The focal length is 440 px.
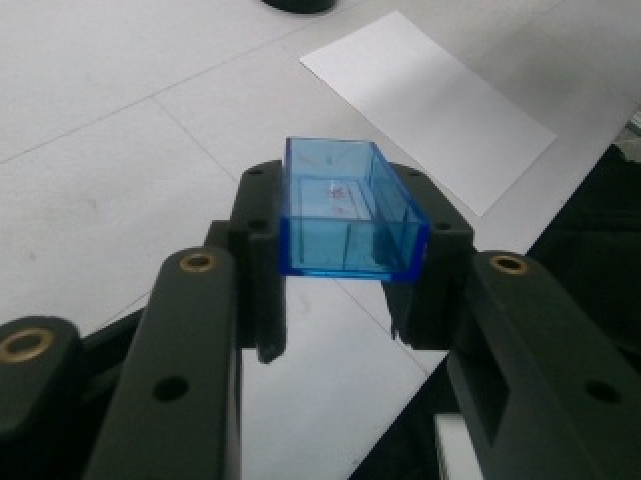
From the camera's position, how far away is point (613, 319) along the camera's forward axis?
0.234m

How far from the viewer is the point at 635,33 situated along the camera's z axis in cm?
40.6

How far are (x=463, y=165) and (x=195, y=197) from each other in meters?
0.159

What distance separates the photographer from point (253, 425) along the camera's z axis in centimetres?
16.3

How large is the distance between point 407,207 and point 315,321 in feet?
0.371

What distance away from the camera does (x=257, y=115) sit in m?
0.242

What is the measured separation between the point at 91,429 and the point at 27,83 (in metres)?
0.223

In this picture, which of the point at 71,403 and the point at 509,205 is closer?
the point at 71,403

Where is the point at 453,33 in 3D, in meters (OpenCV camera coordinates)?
(0.101, -0.157, 0.333)

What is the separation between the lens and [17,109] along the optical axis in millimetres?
204

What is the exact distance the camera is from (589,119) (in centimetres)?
32.2

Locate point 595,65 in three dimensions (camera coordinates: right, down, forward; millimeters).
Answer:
(224, -143, 362)

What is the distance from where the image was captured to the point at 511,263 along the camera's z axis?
8.2cm

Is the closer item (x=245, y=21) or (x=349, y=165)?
(x=349, y=165)

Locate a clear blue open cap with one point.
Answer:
[353,213]

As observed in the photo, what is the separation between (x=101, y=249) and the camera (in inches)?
7.13

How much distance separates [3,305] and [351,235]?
0.151 metres

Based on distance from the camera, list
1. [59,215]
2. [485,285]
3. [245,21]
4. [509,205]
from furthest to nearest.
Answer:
[245,21]
[509,205]
[59,215]
[485,285]
